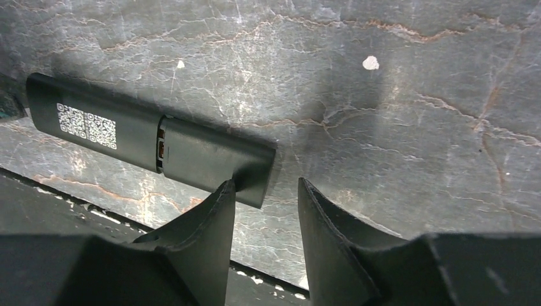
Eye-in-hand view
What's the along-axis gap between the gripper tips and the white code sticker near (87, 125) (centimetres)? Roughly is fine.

Roughly 4 centimetres.

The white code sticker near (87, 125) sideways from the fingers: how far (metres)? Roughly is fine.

Probably 0.11 metres left.

